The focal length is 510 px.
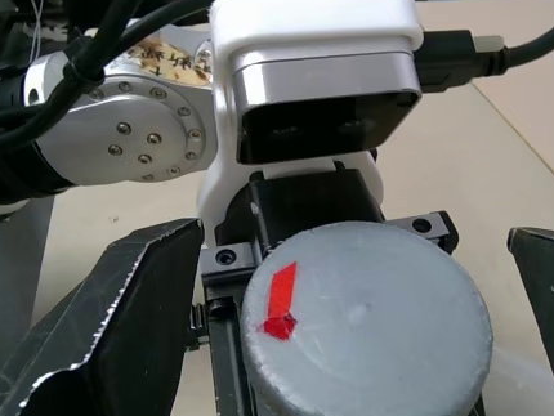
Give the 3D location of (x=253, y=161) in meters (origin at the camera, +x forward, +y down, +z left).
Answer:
(0.134, -0.012, 0.006)

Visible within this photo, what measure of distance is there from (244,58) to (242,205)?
0.064 meters

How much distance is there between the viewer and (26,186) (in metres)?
0.238

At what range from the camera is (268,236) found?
0.440 ft

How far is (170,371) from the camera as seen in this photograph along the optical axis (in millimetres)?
84

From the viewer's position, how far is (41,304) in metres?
0.326

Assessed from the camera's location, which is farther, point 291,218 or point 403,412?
point 291,218

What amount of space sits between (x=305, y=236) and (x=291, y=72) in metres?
0.034

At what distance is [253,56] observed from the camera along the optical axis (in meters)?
0.102

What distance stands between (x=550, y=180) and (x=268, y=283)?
0.368 m

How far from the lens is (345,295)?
99mm

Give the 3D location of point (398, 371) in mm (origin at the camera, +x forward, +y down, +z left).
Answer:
(88, 28, -21)

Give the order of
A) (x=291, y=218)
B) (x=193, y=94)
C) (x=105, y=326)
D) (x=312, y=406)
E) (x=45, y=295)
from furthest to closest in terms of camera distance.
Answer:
1. (x=45, y=295)
2. (x=193, y=94)
3. (x=291, y=218)
4. (x=312, y=406)
5. (x=105, y=326)

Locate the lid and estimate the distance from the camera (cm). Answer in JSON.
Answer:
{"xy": [363, 322], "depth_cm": 9.4}

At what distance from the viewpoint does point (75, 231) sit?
367mm

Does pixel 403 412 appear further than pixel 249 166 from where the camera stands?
No

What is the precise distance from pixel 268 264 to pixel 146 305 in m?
0.035

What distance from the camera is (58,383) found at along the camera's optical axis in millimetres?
60
